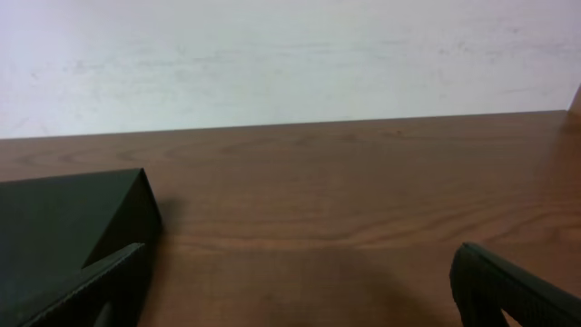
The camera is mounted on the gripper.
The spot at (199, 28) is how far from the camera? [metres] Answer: The spot at (199, 28) sits about 0.523 m away.
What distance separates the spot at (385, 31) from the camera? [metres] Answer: It's 0.523 m away.
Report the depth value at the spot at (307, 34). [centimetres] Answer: Somewhere near 52.6 cm.
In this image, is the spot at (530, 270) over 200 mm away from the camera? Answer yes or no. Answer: Yes
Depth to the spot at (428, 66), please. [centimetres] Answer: Estimated at 55.4 cm.
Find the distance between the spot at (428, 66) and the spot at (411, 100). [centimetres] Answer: That's roughly 6.8 cm.
